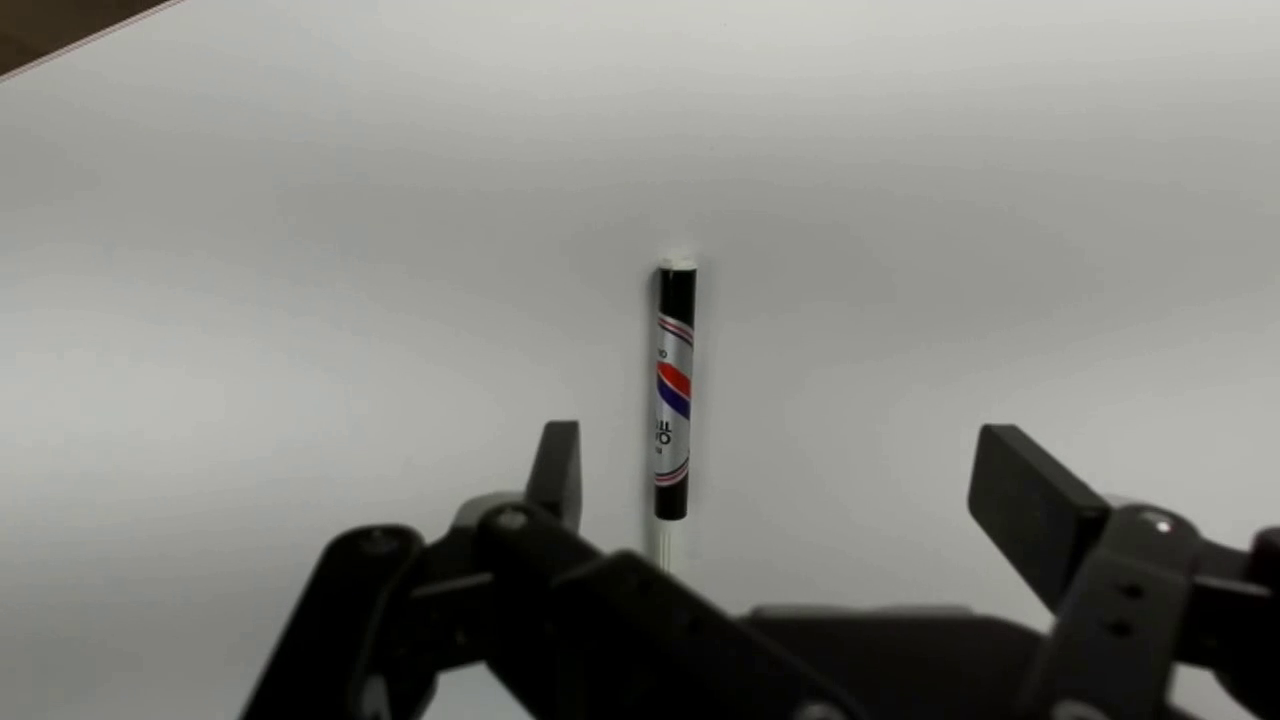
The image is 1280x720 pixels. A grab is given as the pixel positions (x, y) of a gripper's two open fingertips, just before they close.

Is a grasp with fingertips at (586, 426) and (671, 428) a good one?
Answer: No

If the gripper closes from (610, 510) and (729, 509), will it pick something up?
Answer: No

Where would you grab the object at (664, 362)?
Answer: [[629, 395], [715, 398]]

